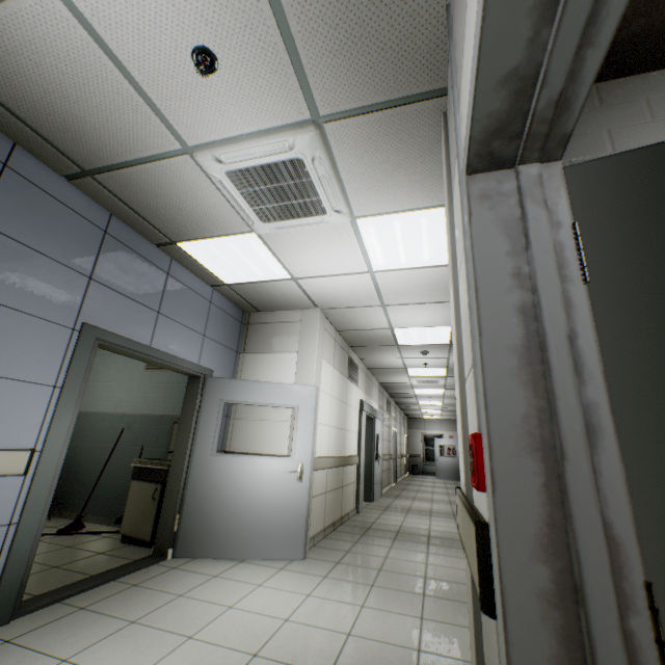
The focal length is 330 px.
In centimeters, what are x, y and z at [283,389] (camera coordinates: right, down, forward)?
(-66, 75, 442)

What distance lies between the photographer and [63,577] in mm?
3090

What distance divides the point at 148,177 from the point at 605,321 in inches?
124

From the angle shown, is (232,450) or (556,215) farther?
(232,450)

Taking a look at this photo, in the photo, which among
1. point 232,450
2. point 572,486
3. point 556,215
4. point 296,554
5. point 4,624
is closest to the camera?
point 572,486

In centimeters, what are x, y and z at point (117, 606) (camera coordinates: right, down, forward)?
(-170, 217, 263)

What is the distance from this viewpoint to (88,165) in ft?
8.68

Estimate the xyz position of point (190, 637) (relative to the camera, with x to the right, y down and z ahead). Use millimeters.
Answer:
(-976, 2098, 2287)

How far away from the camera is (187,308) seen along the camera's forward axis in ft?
13.7

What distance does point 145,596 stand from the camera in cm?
281

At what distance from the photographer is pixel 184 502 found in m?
3.85

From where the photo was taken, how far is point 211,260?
3.93 meters

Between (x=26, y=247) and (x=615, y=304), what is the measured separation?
11.5 feet

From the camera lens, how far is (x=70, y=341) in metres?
2.80

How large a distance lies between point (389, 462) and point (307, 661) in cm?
1075

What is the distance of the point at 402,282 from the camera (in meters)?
4.15

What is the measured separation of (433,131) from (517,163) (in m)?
1.52

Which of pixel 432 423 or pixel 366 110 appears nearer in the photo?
pixel 366 110

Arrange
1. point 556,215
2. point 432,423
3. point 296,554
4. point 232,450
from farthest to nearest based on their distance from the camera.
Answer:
1. point 432,423
2. point 232,450
3. point 296,554
4. point 556,215

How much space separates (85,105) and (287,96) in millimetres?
1333

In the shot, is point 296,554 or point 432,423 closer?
point 296,554

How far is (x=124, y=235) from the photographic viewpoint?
10.9ft

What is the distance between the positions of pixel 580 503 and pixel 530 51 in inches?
36.1
